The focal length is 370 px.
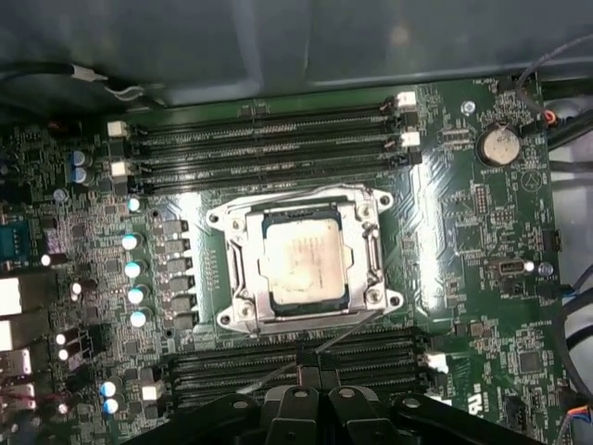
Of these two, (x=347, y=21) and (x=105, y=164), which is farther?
(x=105, y=164)

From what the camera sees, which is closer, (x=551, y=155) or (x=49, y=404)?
(x=49, y=404)

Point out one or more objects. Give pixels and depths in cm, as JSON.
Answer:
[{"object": "motherboard", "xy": [464, 241], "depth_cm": 20.7}]

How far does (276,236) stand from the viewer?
19.7 cm

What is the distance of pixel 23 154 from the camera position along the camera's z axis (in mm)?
202

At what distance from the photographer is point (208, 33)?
139 millimetres

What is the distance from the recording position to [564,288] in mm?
191

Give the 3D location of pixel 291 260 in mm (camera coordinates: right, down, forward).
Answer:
(-2, 17, 197)

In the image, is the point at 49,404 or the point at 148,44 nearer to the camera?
the point at 148,44

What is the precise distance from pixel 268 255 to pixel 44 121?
133mm

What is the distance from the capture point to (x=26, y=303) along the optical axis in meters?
0.178

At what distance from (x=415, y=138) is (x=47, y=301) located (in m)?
0.213

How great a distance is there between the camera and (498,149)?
201 mm

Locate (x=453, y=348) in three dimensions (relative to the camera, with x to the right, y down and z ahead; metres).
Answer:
(0.091, 0.069, 0.208)

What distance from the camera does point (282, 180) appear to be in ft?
0.664

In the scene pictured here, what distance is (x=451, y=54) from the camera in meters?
0.175

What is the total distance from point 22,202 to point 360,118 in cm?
19.0

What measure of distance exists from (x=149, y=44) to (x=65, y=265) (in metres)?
0.131
